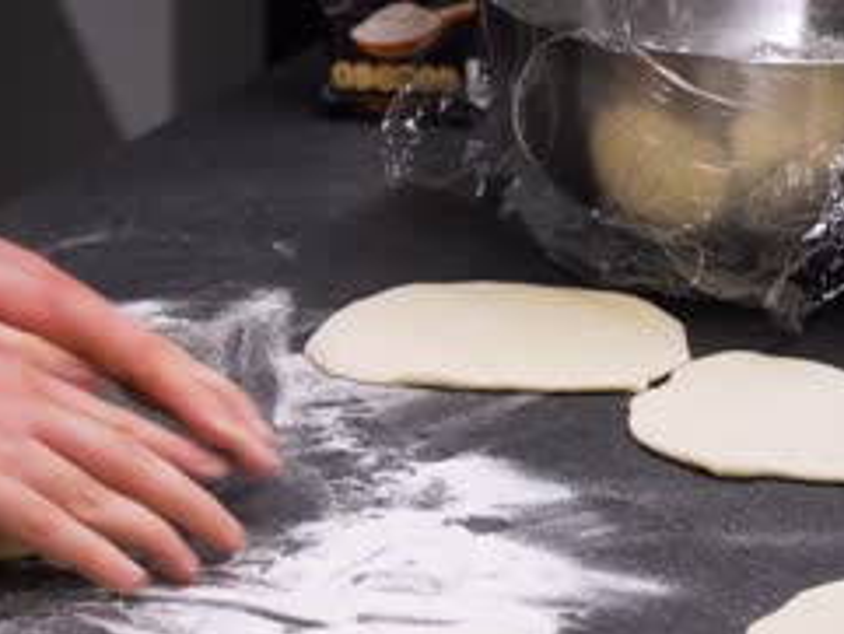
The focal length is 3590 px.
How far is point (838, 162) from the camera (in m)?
1.717
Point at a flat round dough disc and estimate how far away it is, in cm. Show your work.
Pixel: (502, 338)
Edges: (313, 338), (684, 341)
Apparent size = √((684 − 313)² + (341 − 338)²) = 371 px
Actual size ≈ 17.9 cm
Distance from the camera = focal length × actual size ÷ apparent size = 3590 × 17.9 ÷ 371 = 173.2 cm
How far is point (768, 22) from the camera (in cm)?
187.9
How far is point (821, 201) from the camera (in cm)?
173.1
